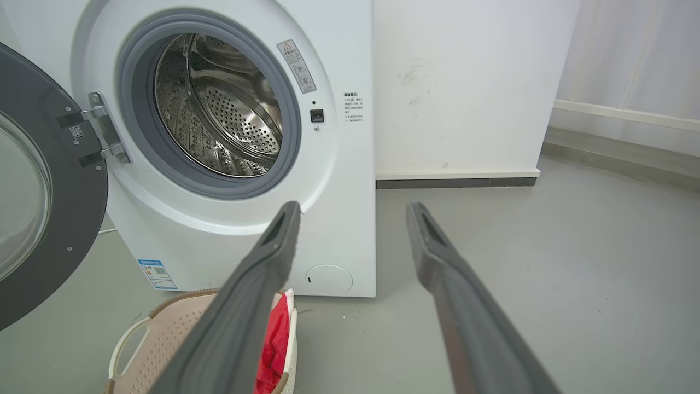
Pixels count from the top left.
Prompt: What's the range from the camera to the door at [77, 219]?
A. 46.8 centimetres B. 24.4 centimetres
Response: A.

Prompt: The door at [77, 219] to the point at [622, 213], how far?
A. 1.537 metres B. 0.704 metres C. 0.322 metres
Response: A.

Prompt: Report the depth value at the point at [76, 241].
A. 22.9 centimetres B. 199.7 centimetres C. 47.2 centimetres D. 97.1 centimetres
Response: C.

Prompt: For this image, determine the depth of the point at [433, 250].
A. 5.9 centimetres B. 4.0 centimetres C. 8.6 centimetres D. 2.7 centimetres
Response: C.

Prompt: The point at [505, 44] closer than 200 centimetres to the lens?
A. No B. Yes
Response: B.

